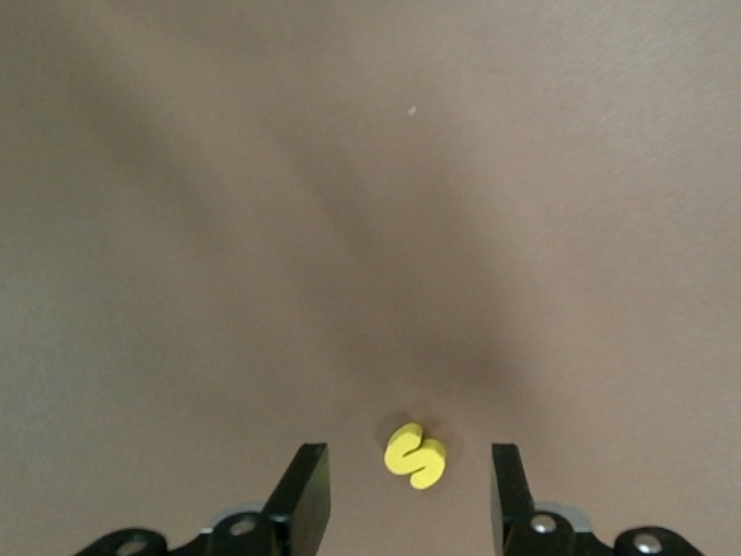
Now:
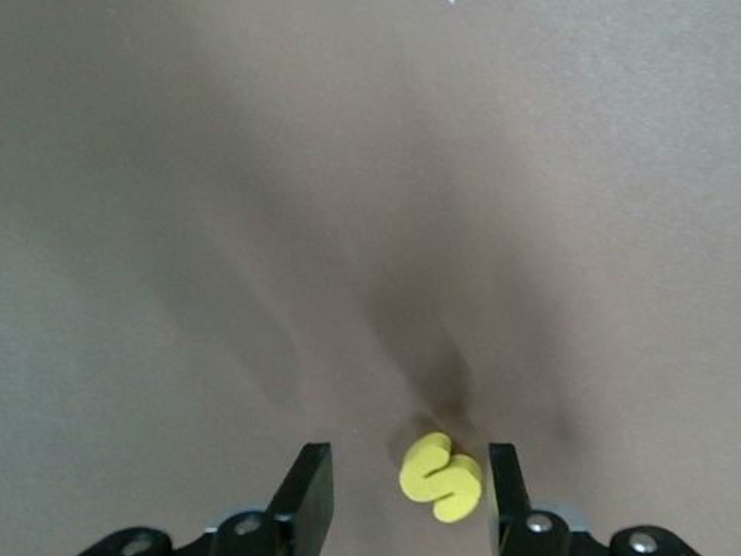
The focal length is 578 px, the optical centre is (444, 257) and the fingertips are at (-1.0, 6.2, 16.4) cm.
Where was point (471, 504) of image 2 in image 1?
[438, 474]
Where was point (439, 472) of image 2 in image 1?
[414, 452]
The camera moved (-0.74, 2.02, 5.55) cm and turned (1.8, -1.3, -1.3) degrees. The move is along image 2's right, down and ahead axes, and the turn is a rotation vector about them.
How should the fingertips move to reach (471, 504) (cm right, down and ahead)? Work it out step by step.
Match in image 1: (438, 474)
Lens distortion: small
Without the rotation = (438, 474) rotated by (-1.8, 1.3, 1.3) degrees = (446, 495)
Parallax in x = 446 − 471 = -25 px
Pixels from centre = 446 − 444 = 2 px
Depth = (focal length × move right − pixels from centre × move ahead) ÷ parallax = (578 × (-0.74) − 2 × 5.55) ÷ (-25) = (-427.72 − 11.1) ÷ (-25) = -438.82 ÷ (-25) = 17.6 cm
Right of the camera = (x − centre x) × depth ÷ focal length = (471 − 444) × 17.6 ÷ 578 = 0.8 cm
Down from the camera = (y − centre y) × depth ÷ focal length = (504 − 257) × 17.6 ÷ 578 = 7.5 cm
From the fingertips = (right, down, depth) − fingertips = (0.8, 7.5, 17.6) − (-1.0, 6.2, 16.4) = (1.8, 1.3, 1.2) cm
Is that point where the fingertips would close? maybe
